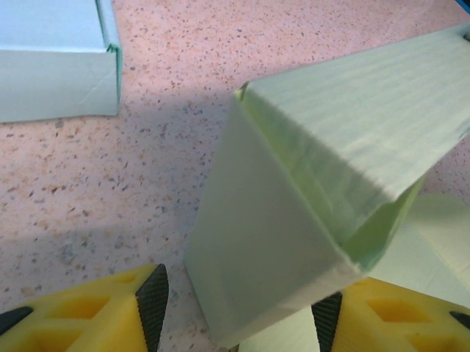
Relative to the pale blue box near (55, 62), the paper box near (294, 198) is on the right in the image.
Toward the paper box near (294, 198), the pale blue box near (55, 62) must move in the image in this vertical direction: down.
depth from camera, the pale blue box near (55, 62) vs the paper box near (294, 198): farther
